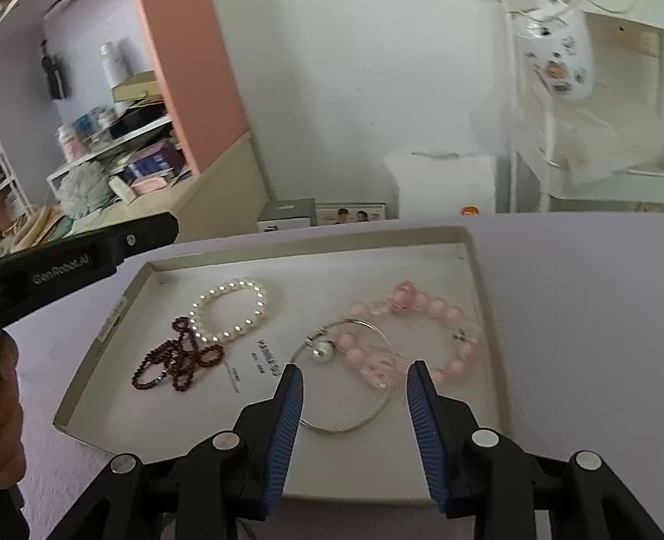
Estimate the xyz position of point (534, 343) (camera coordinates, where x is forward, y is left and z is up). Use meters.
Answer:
(0.190, -0.125, -0.045)

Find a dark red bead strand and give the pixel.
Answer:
(179, 357)

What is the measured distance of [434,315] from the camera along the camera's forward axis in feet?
0.715

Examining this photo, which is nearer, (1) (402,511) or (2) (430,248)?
(1) (402,511)

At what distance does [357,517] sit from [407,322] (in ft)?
0.408

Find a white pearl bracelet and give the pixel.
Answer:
(230, 311)

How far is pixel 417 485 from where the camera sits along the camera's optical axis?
14.4cm

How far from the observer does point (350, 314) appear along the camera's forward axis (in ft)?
0.783

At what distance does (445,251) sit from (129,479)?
0.243 metres

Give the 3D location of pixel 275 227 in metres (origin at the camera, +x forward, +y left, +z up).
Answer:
(0.592, 0.096, 0.073)

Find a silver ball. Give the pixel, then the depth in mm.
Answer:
[323, 350], 220 mm

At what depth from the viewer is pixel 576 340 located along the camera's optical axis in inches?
7.14

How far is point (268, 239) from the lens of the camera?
353mm

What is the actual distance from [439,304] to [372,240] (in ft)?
0.263

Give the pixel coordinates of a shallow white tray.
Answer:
[488, 325]

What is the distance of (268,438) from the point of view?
79 millimetres

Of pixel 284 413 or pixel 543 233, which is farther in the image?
pixel 543 233

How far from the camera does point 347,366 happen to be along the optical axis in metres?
0.210

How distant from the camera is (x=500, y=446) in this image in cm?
6.8

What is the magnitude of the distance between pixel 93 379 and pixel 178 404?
94mm

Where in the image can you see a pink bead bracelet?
[414, 336]

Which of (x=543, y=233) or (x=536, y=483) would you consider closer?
(x=536, y=483)
